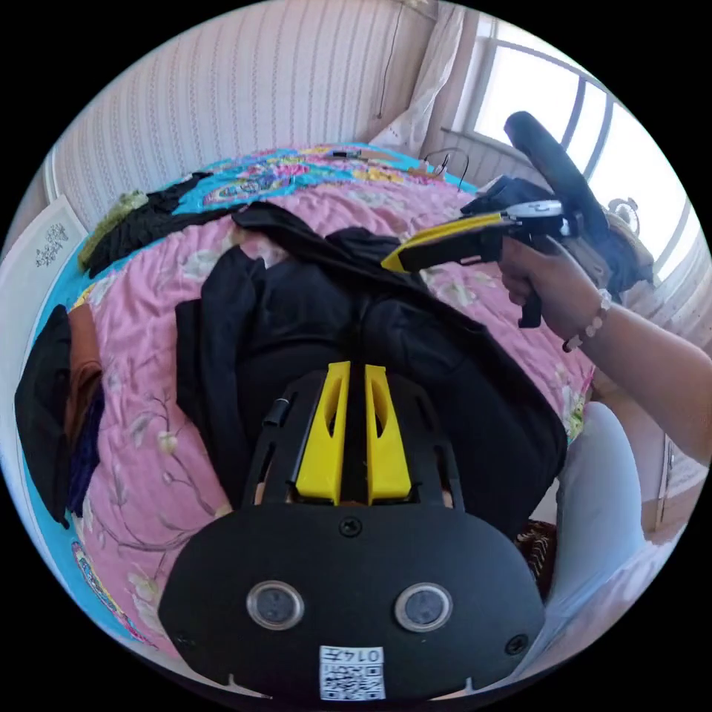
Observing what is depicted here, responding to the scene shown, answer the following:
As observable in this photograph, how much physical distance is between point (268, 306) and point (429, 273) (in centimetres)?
31.4

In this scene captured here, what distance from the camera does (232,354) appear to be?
232 millimetres

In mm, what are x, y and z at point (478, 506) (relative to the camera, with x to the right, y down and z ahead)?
(147, 175, 194)

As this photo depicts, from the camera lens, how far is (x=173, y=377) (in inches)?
8.88

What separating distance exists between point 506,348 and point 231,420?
16.97 inches

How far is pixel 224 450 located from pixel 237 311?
17.6 cm

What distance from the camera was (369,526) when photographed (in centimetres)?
4.6

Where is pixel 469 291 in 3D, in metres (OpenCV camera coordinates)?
(0.227, -0.144, 0.374)

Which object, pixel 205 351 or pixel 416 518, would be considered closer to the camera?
pixel 416 518

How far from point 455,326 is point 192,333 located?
37.6cm

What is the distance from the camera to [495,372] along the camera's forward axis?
27.1cm

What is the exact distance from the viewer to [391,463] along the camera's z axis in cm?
6.9

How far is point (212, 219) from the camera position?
1.404 feet

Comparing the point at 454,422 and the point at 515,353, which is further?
the point at 515,353

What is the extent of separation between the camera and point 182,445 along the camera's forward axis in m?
0.18

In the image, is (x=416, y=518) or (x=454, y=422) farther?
(x=454, y=422)

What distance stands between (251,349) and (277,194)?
24.59 inches

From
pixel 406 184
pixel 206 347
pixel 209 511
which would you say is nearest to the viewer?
pixel 209 511

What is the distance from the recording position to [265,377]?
227 millimetres

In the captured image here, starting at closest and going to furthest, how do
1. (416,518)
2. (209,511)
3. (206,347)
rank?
(416,518) → (209,511) → (206,347)

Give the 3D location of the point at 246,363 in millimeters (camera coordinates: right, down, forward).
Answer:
(-138, 0, 238)

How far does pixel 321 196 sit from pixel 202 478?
0.72 meters

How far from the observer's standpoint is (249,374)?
230 millimetres
